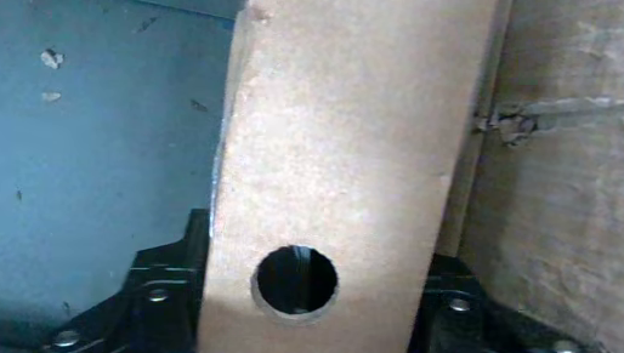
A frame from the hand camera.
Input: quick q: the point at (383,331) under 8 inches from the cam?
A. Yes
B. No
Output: A
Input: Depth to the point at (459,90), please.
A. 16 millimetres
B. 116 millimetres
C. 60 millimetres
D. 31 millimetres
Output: B
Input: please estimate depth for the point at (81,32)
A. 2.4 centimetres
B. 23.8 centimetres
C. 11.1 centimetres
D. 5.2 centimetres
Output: B
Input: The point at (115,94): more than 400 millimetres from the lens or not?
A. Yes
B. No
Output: B
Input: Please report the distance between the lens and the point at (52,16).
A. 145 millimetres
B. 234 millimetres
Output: B
